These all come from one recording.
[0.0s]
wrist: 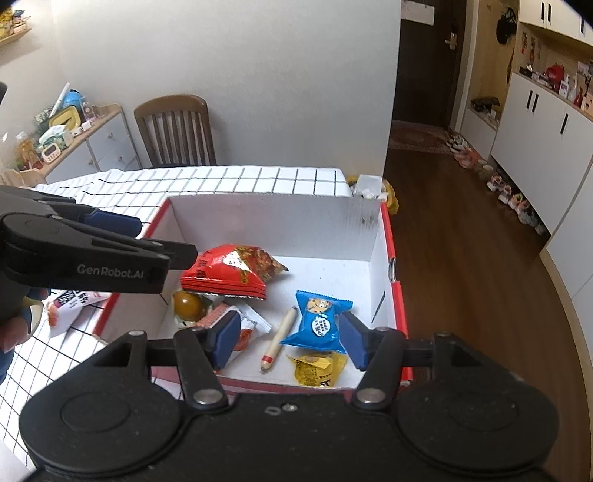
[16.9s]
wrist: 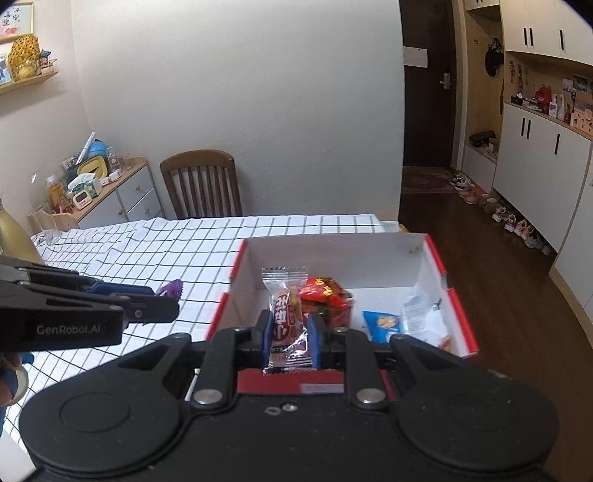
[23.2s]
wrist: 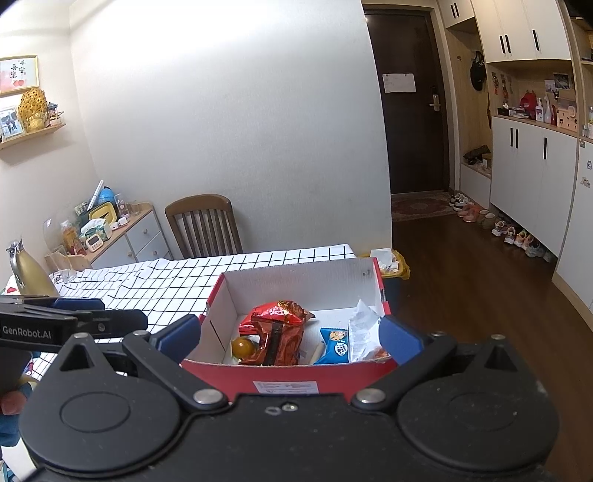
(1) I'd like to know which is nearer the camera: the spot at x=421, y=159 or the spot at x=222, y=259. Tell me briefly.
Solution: The spot at x=222, y=259 is closest.
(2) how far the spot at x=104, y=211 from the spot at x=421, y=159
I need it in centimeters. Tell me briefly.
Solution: Around 275.9 centimeters, point to point.
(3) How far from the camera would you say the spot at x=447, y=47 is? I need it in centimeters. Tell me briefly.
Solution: Its depth is about 174.4 centimeters.
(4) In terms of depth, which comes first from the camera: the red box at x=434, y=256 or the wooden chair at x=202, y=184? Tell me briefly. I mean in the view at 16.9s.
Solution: The red box is the nearer one.
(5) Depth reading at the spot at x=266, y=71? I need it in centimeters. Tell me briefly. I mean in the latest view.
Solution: That's 101.6 centimeters.
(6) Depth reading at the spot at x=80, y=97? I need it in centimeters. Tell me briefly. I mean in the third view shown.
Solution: About 104.3 centimeters from the camera.
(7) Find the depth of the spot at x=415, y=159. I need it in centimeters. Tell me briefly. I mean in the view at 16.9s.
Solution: It's about 252.5 centimeters away.
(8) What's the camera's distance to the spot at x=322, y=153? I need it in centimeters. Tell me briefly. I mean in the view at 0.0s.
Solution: Depth: 118.2 centimeters.
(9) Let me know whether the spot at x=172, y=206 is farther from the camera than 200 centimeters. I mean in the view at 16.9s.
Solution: no
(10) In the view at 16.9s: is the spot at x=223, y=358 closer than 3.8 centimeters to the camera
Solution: no
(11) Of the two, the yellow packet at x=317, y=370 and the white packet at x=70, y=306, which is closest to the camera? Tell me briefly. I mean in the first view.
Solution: It looks like the yellow packet is nearer.
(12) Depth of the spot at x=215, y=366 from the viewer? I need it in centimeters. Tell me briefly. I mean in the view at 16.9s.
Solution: 7.1 centimeters or so.
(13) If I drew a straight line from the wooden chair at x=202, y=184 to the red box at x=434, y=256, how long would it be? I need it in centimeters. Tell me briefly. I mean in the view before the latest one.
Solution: It's about 115.5 centimeters.
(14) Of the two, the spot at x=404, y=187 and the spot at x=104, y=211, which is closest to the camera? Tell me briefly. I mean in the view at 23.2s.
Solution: That would be the spot at x=104, y=211.
